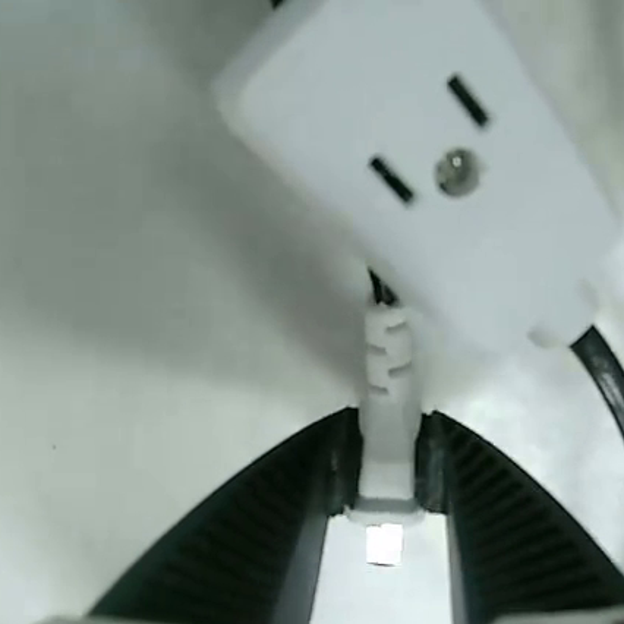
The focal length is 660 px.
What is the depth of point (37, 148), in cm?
10.4
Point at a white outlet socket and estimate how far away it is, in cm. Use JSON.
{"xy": [422, 167], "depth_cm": 7.5}
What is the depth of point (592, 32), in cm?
9.0
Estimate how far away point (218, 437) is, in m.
0.137
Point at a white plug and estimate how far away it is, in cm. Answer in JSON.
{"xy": [384, 344], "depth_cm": 10.9}
